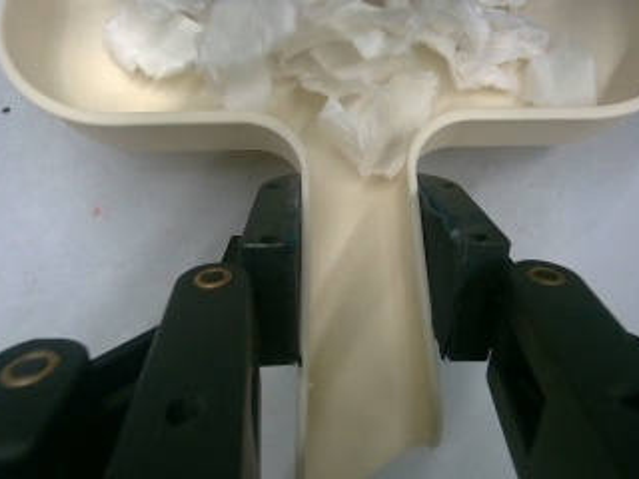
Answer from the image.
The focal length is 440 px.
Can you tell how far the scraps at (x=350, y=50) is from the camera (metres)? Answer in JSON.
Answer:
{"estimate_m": 0.107}
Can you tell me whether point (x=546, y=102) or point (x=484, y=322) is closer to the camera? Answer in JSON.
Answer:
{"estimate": "point (x=484, y=322)"}
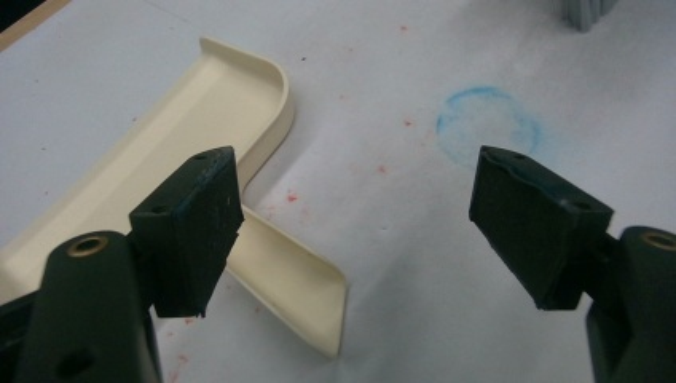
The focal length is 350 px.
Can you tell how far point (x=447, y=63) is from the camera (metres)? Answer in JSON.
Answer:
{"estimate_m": 0.188}
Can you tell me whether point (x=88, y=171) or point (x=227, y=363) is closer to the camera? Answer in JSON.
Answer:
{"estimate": "point (x=227, y=363)"}
